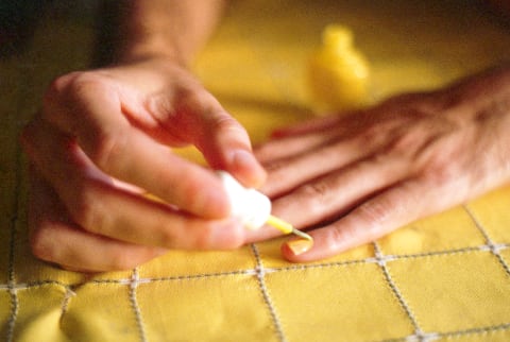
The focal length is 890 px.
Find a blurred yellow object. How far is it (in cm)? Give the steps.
Position in the image: (338, 73)
Endpoints: (337, 112), (338, 24)
Size in pixels = sqrt((338 - 337)^2 + (112 - 24)^2) = 88 px
Real size: about 4.8 cm
Distance = focal length * real size / size in pixels = 890 * 4.8 / 88 = 48.5 cm
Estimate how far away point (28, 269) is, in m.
0.368
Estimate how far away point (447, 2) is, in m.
0.629
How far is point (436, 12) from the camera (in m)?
0.619
